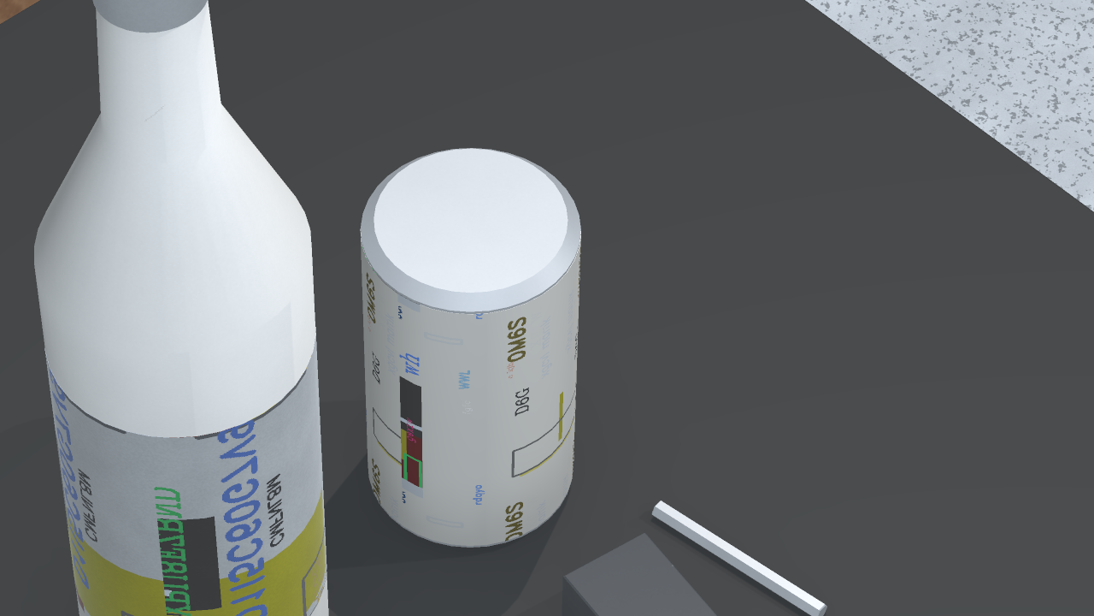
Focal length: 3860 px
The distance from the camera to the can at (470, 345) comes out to 114 centimetres.
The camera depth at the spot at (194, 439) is 106 centimetres.
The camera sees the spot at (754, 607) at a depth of 121 centimetres.
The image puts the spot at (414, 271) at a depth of 114 centimetres.
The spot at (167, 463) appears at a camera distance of 107 centimetres.
